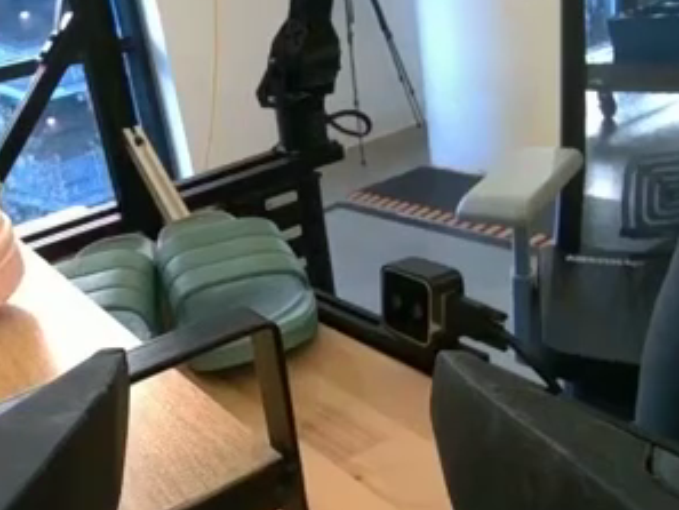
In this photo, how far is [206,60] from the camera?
3166mm

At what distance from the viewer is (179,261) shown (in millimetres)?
546

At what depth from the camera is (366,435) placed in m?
0.419

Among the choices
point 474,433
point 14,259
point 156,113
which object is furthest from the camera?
point 156,113

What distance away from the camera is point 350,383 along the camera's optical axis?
18.62 inches

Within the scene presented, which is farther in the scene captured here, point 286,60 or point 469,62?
point 469,62

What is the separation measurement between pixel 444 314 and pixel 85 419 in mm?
406

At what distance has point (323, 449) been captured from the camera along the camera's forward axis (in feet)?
1.346

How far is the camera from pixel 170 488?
0.151 meters

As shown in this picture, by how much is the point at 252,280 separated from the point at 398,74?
3.410 m

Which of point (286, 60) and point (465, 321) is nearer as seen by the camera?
point (465, 321)

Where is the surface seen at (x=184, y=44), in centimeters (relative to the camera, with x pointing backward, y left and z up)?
(-307.9, 66.4, 89.4)

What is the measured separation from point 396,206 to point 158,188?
2.884 m

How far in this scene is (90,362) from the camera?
96mm

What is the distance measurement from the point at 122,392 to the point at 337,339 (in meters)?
0.440

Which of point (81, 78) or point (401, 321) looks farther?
point (81, 78)

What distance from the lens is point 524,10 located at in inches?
136.07

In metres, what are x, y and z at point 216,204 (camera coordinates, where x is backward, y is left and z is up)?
(-0.884, 0.151, 0.061)

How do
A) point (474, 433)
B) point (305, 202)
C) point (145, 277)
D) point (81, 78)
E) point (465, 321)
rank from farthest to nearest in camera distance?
1. point (305, 202)
2. point (81, 78)
3. point (145, 277)
4. point (465, 321)
5. point (474, 433)

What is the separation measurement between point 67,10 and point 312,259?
1.386 feet

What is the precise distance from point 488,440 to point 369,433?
338 mm

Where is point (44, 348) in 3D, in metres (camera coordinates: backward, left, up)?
(-0.221, 0.092, -0.029)

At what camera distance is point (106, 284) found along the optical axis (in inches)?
20.64
